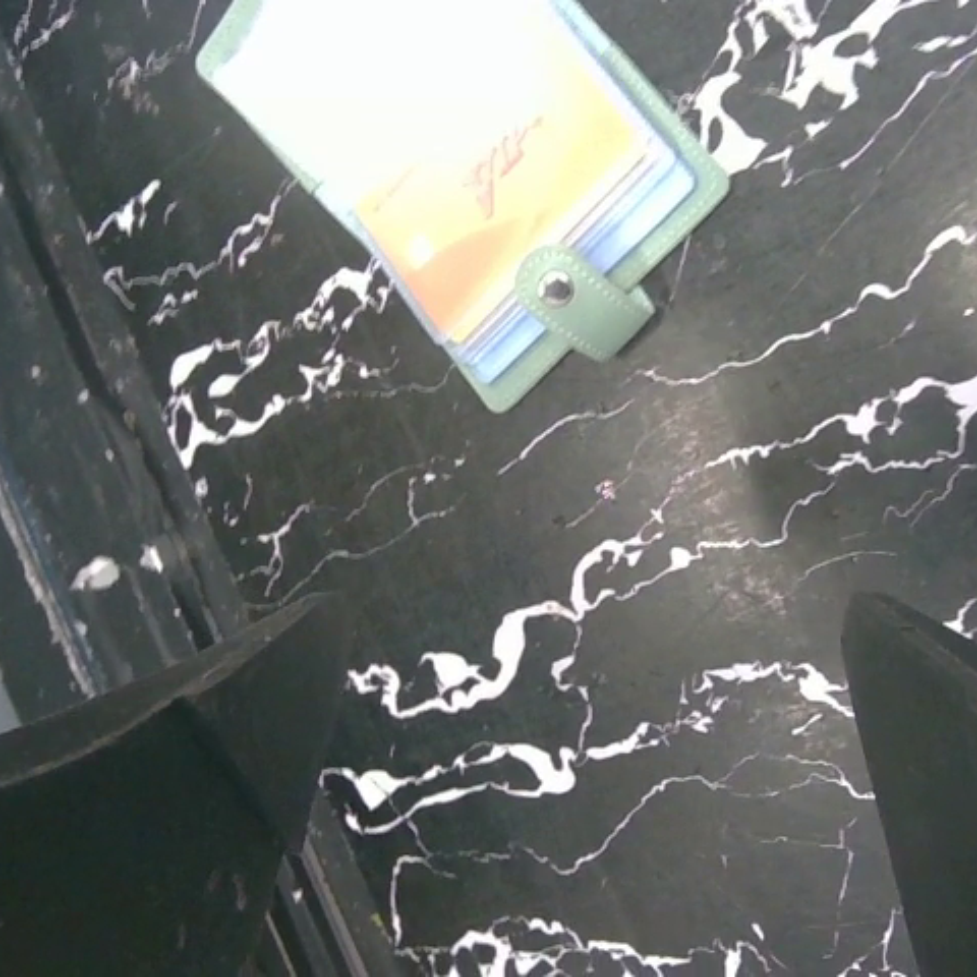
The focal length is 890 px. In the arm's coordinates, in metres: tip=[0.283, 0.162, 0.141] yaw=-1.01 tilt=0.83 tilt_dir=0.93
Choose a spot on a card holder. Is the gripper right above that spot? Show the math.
Card holder: at (589, 304)
Spot straight below the gripper: (749, 516)
Error right in the picture ≈ -0.040 m
Error up in the picture ≈ 0.062 m
Picture right, in the arm's axes = (cos(yaw), sin(yaw)) = (cos(-1.01), sin(-1.01)) = (0.532, -0.847)
Picture up, in the arm's axes = (-sin(yaw), cos(yaw)) = (0.847, 0.532)
Move = error right × picture right + error up × picture up = -0.040 × (0.532, -0.847) + 0.062 × (0.847, 0.532) = (0.031, 0.067) m
New position = tip + move = (0.283, 0.162) + (0.031, 0.067) = (0.314, 0.229) m
Length of the move = √(0.031² + 0.067²) = 0.074 m
Lined up (within 0.02 m)? 0.074 ≥ 0.02, so no
